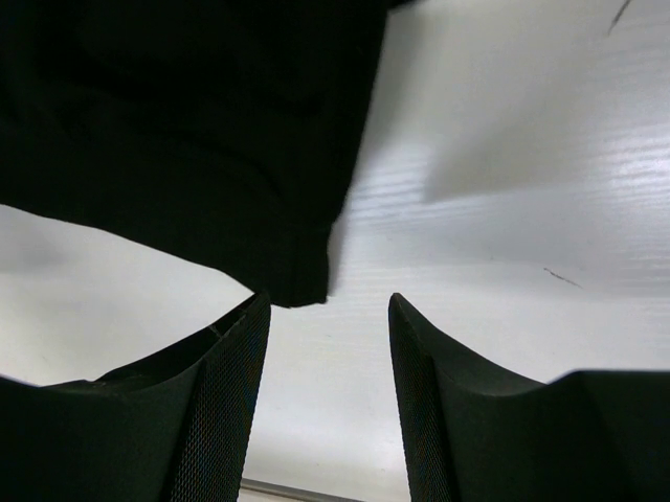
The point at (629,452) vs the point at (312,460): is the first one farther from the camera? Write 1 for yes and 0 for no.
0
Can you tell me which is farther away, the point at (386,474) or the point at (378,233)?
The point at (386,474)
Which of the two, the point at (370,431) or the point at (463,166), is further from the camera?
The point at (370,431)
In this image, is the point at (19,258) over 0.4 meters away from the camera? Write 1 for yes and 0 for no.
0
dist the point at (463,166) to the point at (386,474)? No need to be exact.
0.26 meters
